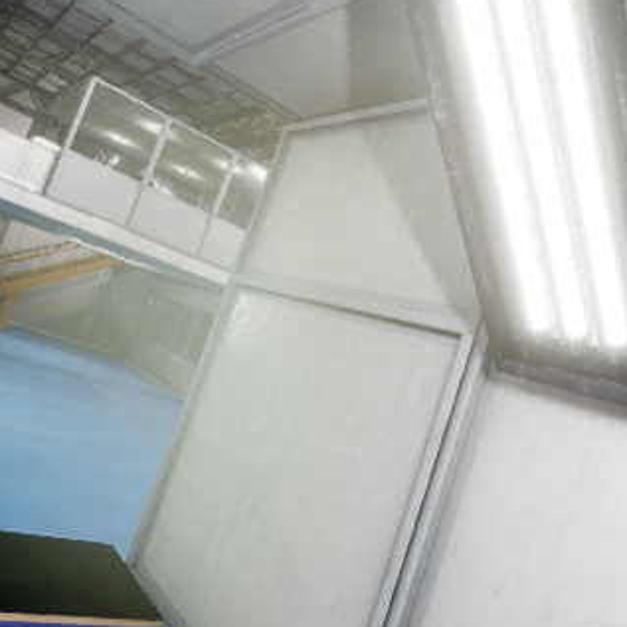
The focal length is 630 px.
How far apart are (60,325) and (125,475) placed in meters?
17.6

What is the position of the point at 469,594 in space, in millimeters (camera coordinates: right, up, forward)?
(503, -911, 2167)

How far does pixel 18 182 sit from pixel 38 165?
0.58m

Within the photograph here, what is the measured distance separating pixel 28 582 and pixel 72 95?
14660mm

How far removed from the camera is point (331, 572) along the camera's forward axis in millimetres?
2659

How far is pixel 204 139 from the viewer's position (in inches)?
621

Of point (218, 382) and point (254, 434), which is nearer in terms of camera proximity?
point (254, 434)

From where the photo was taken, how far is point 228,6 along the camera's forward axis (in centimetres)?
289

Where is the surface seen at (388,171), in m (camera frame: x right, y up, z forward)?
(0.37, 0.73, 3.17)

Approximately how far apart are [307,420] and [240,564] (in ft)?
2.54

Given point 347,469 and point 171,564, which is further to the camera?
point 171,564

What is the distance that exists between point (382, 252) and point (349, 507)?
3.79 ft

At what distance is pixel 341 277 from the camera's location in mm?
3201

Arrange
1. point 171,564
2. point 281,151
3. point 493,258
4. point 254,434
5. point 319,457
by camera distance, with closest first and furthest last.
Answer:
point 493,258, point 319,457, point 254,434, point 171,564, point 281,151

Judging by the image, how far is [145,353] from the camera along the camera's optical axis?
26131 millimetres

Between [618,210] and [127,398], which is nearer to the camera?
[618,210]

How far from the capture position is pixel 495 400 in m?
2.31

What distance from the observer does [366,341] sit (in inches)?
115

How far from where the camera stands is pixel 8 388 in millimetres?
13485

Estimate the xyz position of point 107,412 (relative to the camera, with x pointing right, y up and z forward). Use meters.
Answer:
(-4.88, -2.28, 14.83)

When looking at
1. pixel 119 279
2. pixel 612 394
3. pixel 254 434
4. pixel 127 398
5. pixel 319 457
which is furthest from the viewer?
pixel 119 279

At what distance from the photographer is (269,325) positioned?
3.57 m

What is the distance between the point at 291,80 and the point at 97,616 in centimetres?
286
